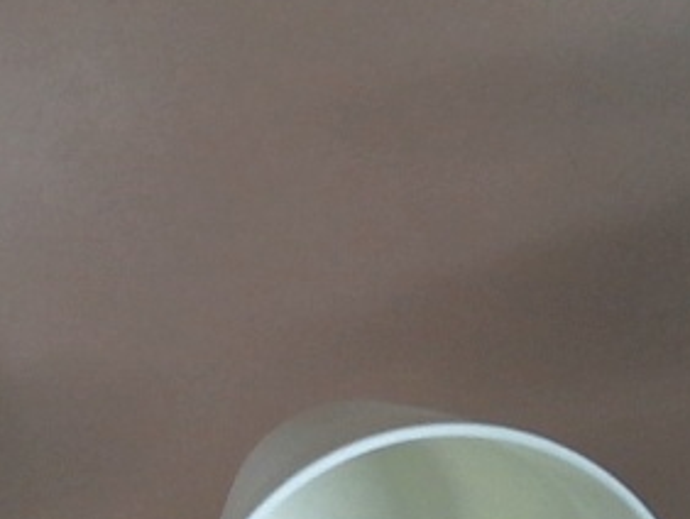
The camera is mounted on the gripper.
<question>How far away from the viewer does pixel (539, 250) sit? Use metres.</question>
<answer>0.411</answer>
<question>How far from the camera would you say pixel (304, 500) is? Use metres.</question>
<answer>0.212</answer>
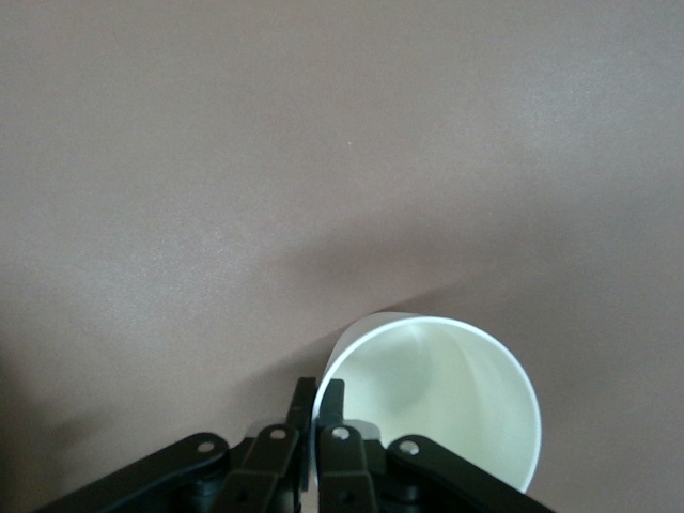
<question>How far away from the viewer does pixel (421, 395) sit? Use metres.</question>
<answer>0.209</answer>
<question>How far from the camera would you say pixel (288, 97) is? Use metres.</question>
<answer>0.213</answer>
